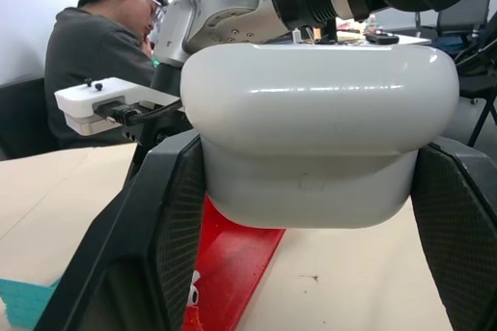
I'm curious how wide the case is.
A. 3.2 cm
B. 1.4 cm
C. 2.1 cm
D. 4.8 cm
D

